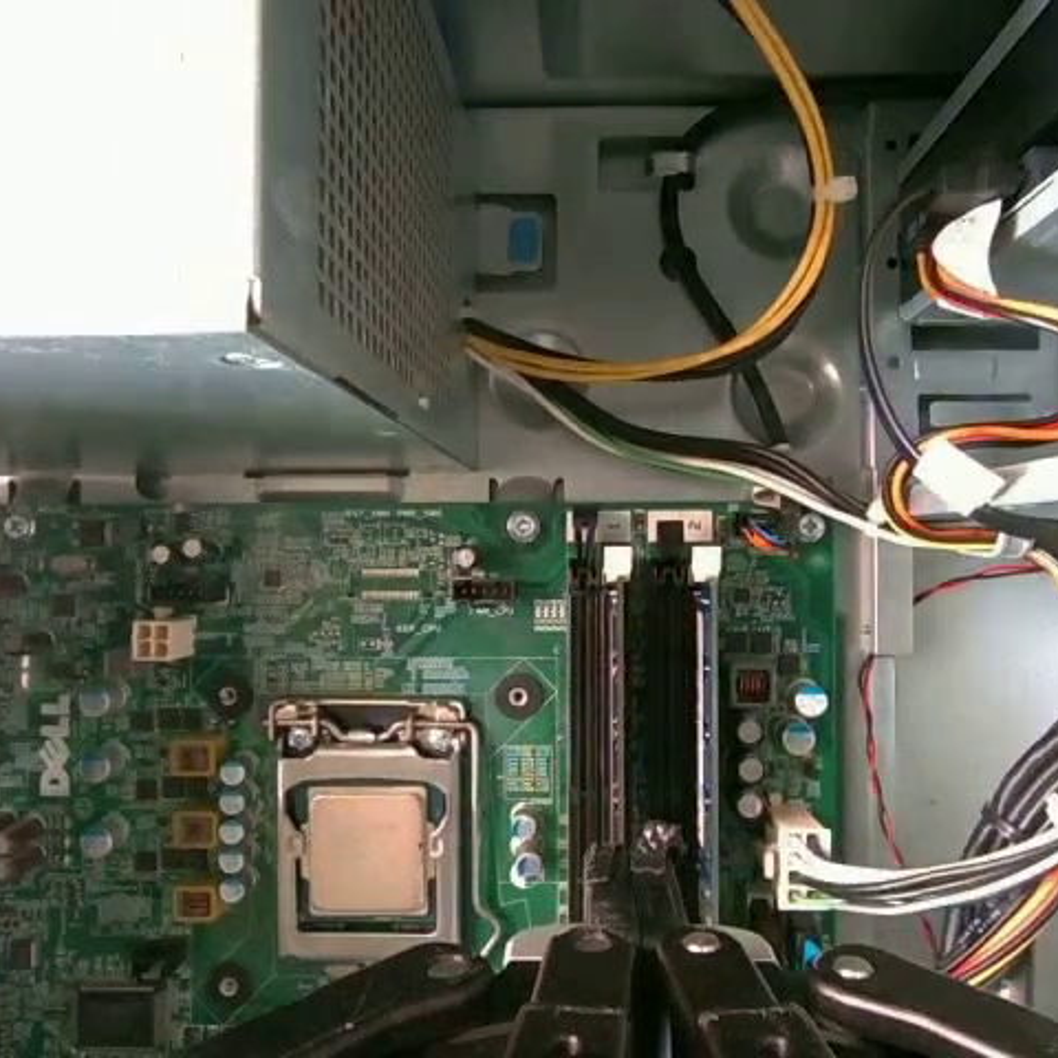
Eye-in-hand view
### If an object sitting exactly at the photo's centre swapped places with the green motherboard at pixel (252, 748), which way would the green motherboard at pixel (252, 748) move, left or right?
right

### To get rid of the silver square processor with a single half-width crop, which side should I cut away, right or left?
left

